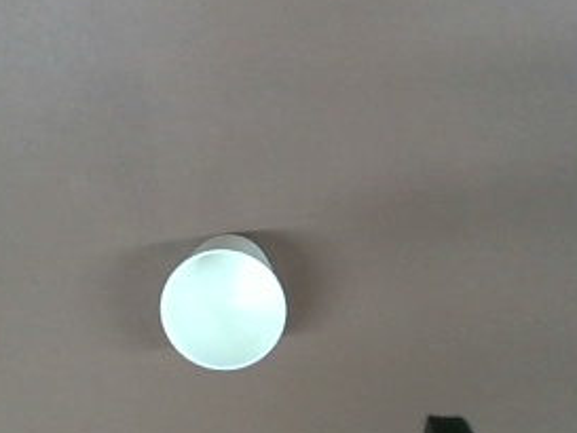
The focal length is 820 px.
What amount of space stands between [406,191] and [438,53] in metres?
0.097

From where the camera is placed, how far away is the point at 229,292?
1.608 ft

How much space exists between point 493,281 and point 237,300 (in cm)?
20.4

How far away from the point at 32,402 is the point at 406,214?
306 millimetres

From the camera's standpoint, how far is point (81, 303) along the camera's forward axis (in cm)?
59.0

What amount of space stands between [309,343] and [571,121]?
0.786ft

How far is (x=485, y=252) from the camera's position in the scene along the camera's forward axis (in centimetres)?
59.0

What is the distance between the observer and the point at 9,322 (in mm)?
592

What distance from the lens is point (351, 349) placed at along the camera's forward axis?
603 mm

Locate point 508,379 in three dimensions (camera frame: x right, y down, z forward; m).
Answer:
(0.157, 0.116, 0.611)

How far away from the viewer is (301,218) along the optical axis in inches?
22.89

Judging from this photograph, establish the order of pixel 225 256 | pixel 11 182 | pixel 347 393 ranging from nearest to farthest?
1. pixel 225 256
2. pixel 11 182
3. pixel 347 393

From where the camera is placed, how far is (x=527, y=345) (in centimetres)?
60.6

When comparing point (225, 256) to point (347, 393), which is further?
point (347, 393)

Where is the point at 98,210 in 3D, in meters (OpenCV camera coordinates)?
(-0.135, -0.005, 0.576)

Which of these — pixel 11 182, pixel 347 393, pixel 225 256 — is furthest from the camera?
pixel 347 393

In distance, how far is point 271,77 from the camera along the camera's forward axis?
1.836ft

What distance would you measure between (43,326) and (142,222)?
0.352 ft

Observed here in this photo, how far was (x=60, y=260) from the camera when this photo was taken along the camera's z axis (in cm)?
58.3

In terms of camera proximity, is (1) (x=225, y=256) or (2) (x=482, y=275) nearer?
(1) (x=225, y=256)

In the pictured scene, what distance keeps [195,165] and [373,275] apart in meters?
0.148

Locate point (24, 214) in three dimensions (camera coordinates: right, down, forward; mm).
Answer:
(-189, -2, 575)

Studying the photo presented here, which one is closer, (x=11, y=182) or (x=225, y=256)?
(x=225, y=256)
